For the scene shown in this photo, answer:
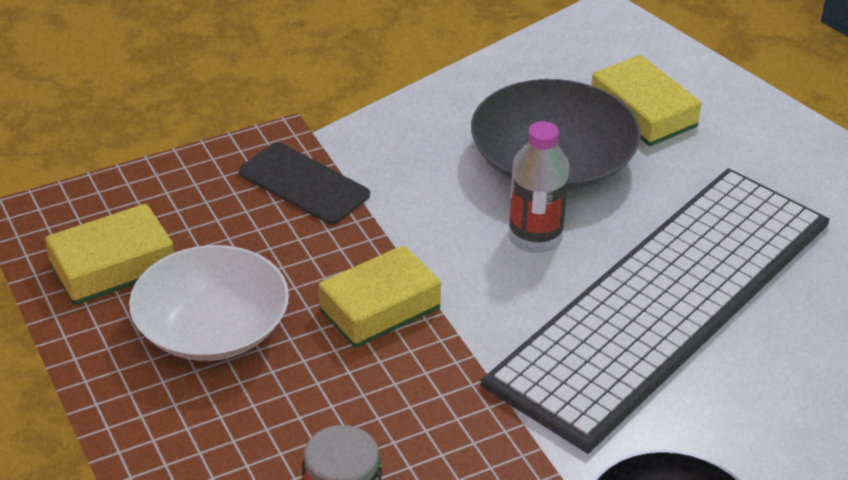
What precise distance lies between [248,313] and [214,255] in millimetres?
72

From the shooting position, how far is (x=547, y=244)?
5.642ft

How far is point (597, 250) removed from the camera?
1729mm

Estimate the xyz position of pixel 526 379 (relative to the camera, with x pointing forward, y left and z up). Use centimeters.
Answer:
(156.3, -9.8, -13.4)

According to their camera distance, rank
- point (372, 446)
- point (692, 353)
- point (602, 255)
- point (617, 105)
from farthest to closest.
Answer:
point (617, 105)
point (602, 255)
point (692, 353)
point (372, 446)

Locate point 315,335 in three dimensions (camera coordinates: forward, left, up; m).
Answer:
(1.628, 0.109, -0.096)

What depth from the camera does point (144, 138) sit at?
2.92 meters

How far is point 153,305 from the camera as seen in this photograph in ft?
5.35

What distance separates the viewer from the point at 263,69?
308.3 centimetres

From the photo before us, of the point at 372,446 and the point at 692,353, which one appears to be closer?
the point at 372,446

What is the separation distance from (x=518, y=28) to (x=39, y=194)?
62.16 inches

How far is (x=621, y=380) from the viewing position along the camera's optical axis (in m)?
1.56

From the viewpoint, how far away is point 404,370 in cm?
159.4

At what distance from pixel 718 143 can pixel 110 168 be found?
2.267 ft

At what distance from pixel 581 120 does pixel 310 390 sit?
506mm

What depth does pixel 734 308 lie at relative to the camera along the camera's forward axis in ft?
5.41

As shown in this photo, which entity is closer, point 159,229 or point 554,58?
point 159,229
